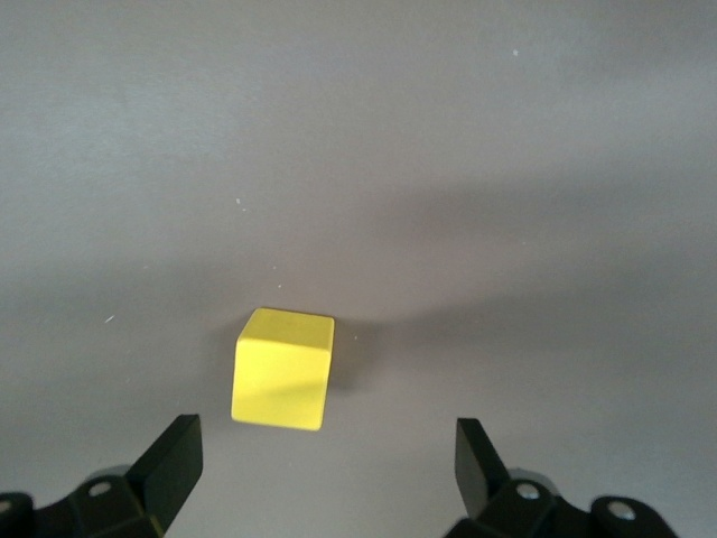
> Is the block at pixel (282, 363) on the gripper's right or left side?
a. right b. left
b. left
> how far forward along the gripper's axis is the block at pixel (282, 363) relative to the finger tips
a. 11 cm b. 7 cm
b. 7 cm
